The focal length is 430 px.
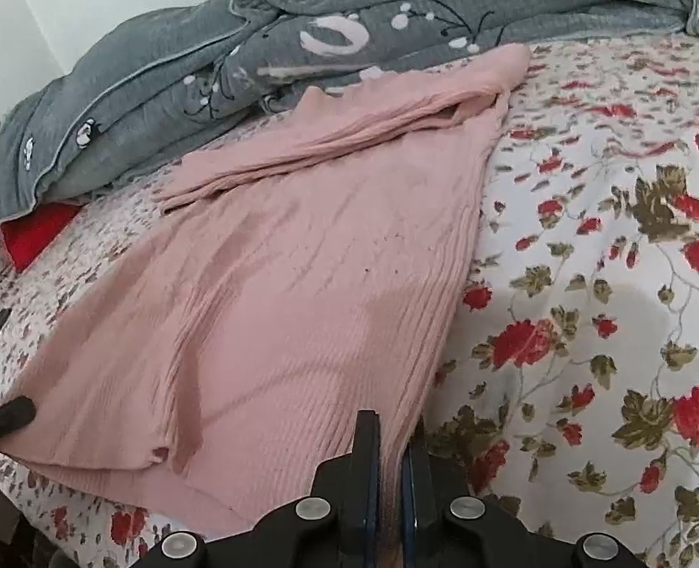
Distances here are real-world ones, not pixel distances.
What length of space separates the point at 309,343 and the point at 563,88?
306 mm

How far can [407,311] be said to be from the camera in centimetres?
15.5

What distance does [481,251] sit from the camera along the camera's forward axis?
0.177 m

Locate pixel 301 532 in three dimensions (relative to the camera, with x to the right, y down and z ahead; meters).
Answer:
(-0.010, 0.046, 0.071)

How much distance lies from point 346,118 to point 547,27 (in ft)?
0.982

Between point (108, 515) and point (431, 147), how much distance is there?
315 mm

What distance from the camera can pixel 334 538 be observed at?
0.073 metres

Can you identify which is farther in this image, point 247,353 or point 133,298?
point 133,298

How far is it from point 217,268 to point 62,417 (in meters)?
0.145

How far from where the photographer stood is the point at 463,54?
46.9 cm

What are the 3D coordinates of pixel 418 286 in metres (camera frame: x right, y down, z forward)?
(0.026, 0.001, 0.163)

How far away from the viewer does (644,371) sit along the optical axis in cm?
11.0

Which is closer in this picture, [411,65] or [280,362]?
[280,362]

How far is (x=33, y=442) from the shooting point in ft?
0.730

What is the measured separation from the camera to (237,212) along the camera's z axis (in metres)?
0.310

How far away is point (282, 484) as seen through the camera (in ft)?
0.442

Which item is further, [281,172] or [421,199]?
[281,172]

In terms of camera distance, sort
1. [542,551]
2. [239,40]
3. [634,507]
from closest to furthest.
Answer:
1. [542,551]
2. [634,507]
3. [239,40]

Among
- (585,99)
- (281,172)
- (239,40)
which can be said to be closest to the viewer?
(585,99)

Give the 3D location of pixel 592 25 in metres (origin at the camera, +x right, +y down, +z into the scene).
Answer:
(0.281, -0.322, 0.390)

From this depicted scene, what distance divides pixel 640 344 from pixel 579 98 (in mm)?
247

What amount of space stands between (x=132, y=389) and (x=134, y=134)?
0.637 meters

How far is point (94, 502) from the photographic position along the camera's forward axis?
0.223m
